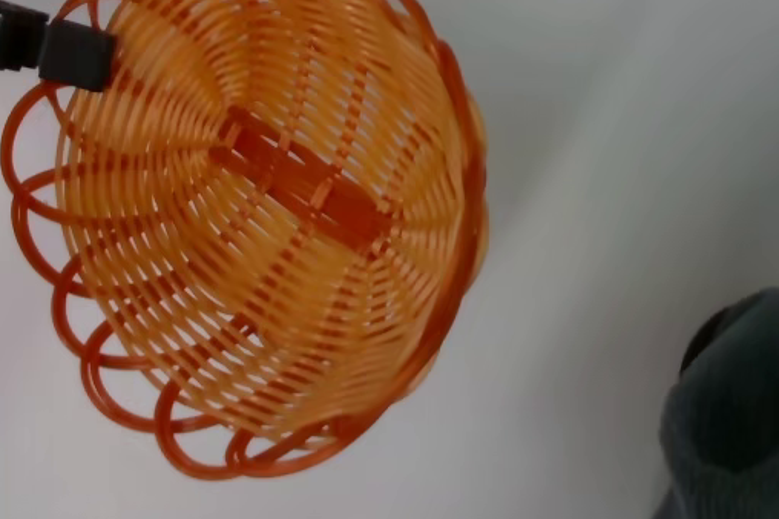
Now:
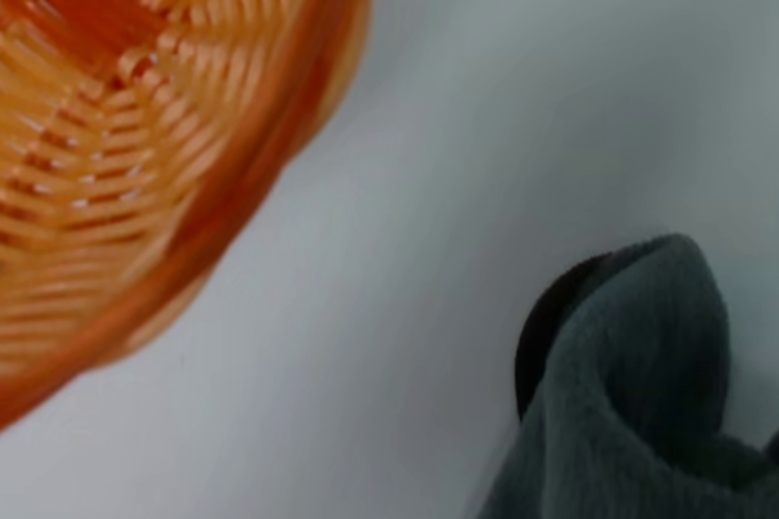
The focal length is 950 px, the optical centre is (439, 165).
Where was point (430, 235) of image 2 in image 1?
[560, 307]
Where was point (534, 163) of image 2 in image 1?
[616, 255]
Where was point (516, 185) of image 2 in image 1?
[607, 269]
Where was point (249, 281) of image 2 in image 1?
[459, 348]
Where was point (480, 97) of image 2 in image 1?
[577, 219]
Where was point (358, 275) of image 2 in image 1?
[521, 337]
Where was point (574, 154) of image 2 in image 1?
[639, 246]
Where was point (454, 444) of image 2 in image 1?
[596, 432]
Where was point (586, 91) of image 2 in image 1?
[640, 206]
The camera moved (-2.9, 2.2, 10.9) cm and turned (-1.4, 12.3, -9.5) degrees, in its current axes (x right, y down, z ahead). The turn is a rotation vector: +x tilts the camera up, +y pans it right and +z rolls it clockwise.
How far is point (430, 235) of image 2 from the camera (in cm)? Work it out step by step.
In image 1: (560, 307)
Lens distortion: small
Without the rotation = (560, 307) rotated by (1.4, -12.3, 9.5) degrees = (333, 284)
Shift in x = 333 - 430 = -97 px
Pixels from centre = 333 - 439 = -106 px
Depth = (focal length × move right - pixels from centre × move ahead) / shift = (950 × (-2.9) - (-106) × 10.9) / (-97) = (-2755 - (-1155.4)) / (-97) = -1599.6 / (-97) = 16.5 cm
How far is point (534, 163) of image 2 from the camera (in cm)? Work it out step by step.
In image 1: (616, 255)
Lens distortion: small
Without the rotation = (616, 255) rotated by (1.4, -12.3, 9.5) degrees = (396, 241)
Shift in x = 396 - 534 = -138 px
Pixels from centre = 396 - 439 = -43 px
Depth = (focal length × move right - pixels from centre × move ahead) / shift = (950 × (-2.9) - (-43) × 10.9) / (-138) = (-2755 - (-468.7)) / (-138) = -2286.3 / (-138) = 16.6 cm
